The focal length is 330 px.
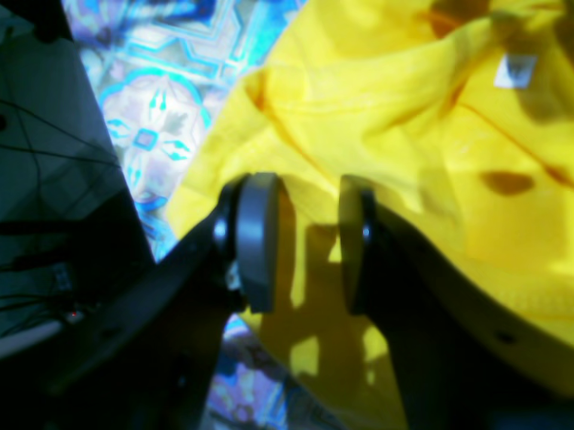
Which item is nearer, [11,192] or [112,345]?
[112,345]

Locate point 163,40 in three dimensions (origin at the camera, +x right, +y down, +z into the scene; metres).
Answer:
(-0.072, -0.102, 0.194)

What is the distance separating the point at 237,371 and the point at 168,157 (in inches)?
5.02

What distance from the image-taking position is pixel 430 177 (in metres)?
0.129

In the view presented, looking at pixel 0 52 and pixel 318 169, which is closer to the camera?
pixel 318 169

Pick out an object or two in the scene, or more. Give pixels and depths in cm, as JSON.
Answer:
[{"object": "small white tag", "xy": [514, 71], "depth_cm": 13.0}]

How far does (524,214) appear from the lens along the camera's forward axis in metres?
0.136

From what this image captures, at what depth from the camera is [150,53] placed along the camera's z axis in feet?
0.646

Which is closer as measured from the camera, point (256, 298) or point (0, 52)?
point (256, 298)

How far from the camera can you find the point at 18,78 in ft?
3.963

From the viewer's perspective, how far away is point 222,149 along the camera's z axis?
146 millimetres

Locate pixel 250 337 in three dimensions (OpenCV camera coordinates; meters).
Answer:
(-0.019, 0.067, 0.179)

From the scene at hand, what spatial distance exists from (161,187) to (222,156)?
6.7 cm

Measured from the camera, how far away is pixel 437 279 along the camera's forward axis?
0.069 meters

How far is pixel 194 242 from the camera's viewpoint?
0.284 feet

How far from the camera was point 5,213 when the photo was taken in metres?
1.234

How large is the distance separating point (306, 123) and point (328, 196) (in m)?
0.032
